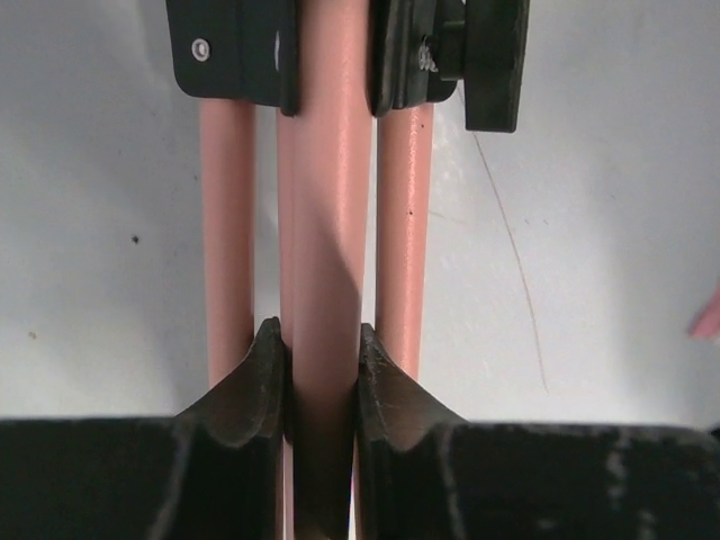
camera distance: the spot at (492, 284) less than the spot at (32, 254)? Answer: no
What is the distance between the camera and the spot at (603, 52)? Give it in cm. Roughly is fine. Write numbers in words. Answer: fifteen centimetres
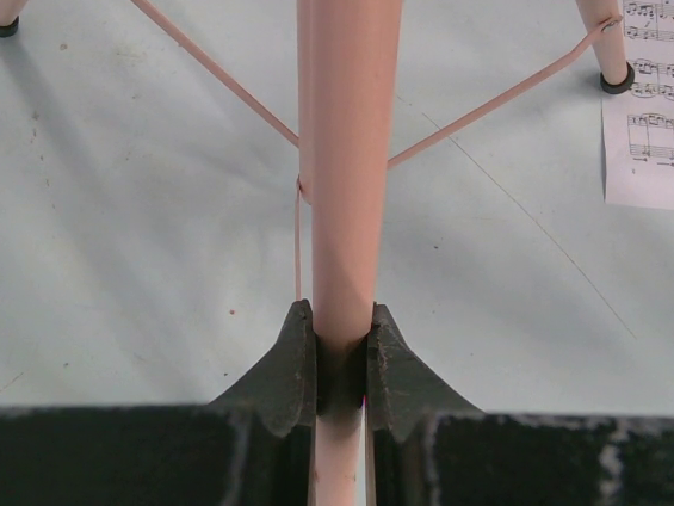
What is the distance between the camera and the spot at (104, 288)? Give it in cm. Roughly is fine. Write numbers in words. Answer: twenty-nine centimetres
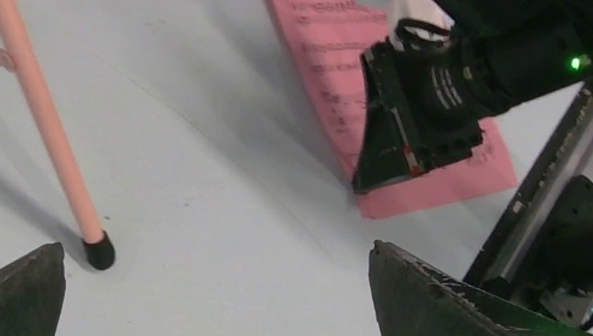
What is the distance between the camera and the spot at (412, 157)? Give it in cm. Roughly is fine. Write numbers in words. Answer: thirty-seven centimetres
